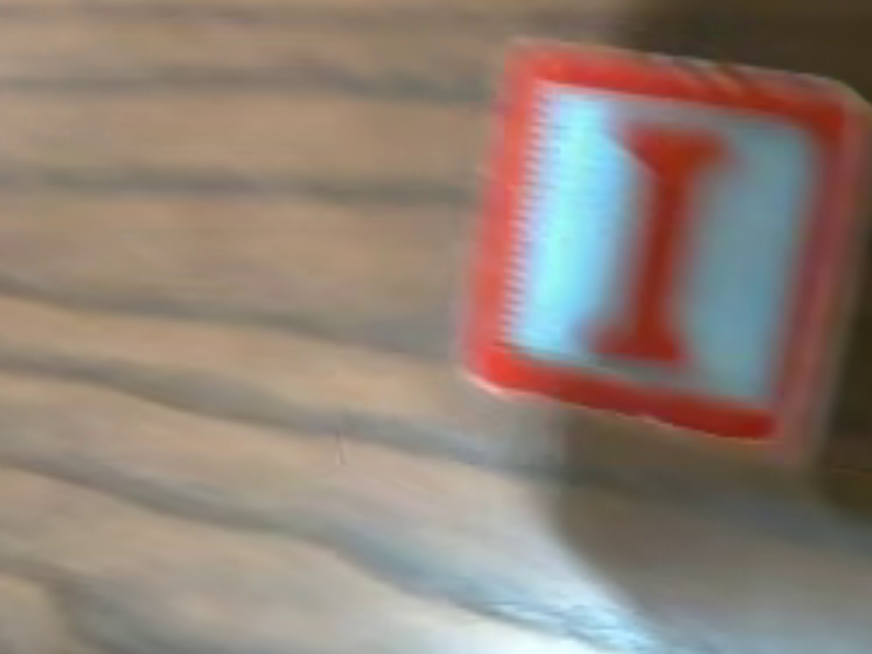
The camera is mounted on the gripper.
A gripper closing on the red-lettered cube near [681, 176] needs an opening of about 0.030 m.
